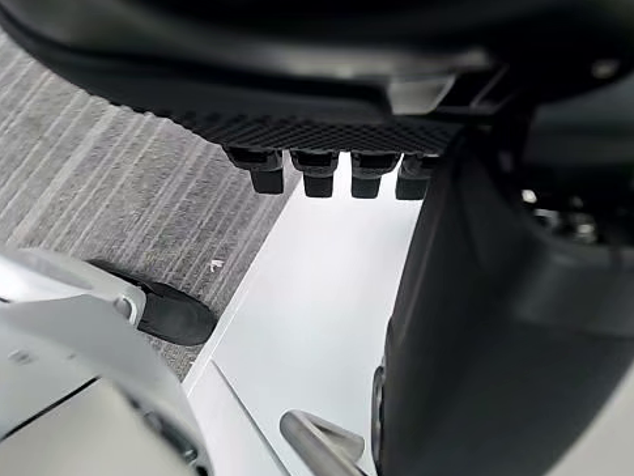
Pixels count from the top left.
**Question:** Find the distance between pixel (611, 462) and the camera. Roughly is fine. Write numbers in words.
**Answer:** Fifteen centimetres.

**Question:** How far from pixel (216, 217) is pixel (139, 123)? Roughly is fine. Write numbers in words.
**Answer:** Seventeen centimetres.

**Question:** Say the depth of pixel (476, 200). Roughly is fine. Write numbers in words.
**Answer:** Five centimetres.

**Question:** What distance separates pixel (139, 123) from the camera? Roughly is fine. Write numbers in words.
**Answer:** Sixty centimetres.

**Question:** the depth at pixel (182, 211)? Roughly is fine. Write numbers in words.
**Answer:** Sixty centimetres.

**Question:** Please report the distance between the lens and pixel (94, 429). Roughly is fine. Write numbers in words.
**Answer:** Nine centimetres.

